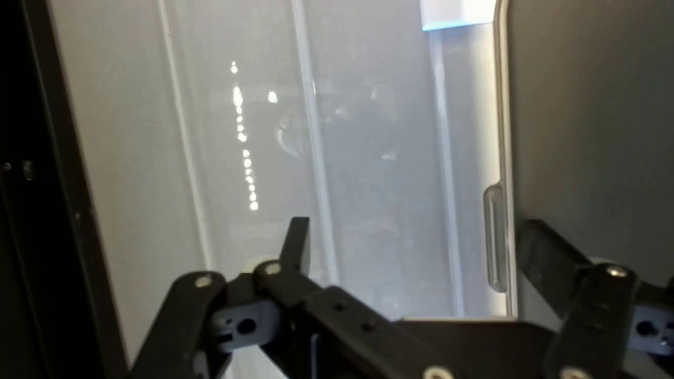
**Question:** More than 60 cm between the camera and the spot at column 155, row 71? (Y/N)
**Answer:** N.

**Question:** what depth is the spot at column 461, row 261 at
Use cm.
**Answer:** Around 33.0 cm.

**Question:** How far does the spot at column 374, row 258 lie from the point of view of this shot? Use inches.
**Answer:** Around 13.0 in.

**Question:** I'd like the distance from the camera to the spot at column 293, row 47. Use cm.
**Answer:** Around 30.7 cm.

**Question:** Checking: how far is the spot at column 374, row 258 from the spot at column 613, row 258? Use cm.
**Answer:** Around 20.1 cm.

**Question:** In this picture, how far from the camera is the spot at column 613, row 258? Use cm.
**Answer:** Around 14.7 cm.

